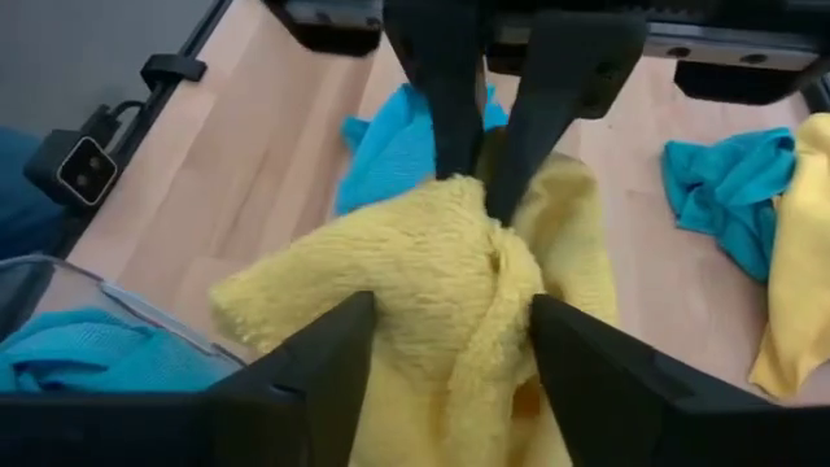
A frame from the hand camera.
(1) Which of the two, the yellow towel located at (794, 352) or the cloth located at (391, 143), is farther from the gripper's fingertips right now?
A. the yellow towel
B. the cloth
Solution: A
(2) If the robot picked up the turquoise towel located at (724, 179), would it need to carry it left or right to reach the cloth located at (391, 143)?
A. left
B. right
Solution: A
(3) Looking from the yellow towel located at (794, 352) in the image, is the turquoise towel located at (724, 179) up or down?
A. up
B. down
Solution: A
